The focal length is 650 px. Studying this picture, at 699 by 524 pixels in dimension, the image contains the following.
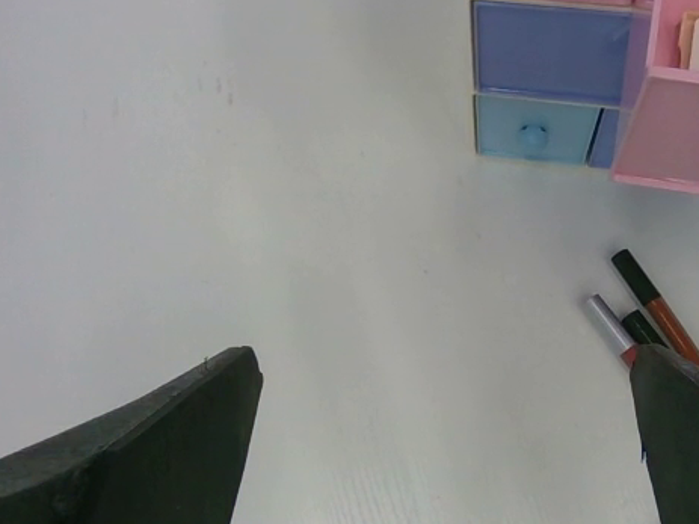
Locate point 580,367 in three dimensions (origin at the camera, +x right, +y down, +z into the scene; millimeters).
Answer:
(145, 67, 392)

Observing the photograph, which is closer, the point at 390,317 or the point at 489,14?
the point at 489,14

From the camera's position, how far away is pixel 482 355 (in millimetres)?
408

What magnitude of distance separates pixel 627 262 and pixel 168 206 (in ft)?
1.044

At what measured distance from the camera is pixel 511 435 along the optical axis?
0.388 metres

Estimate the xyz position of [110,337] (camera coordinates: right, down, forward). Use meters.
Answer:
(-0.156, 0.051, 0.462)

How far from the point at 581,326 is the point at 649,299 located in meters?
0.046

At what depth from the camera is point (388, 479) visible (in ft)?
1.296

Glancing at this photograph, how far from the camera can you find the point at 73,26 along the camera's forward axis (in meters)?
0.557

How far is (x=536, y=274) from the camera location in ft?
1.369

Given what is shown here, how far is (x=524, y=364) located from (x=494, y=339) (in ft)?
0.083

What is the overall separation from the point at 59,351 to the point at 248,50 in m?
0.254

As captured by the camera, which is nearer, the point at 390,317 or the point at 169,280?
the point at 390,317

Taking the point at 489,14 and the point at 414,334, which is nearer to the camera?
the point at 489,14

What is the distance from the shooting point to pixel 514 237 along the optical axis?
0.429m

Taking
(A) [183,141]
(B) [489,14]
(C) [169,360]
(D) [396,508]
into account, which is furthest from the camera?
(A) [183,141]

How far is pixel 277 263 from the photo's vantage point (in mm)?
456

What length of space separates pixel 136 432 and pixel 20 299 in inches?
17.00

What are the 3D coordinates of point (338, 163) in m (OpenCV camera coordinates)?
(-0.006, -0.069, 0.472)

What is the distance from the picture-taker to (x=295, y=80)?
1.647ft

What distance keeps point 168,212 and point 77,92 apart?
131mm

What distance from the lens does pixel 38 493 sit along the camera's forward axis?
7.6 centimetres

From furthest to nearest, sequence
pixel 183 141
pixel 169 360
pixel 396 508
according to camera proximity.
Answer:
1. pixel 183 141
2. pixel 169 360
3. pixel 396 508
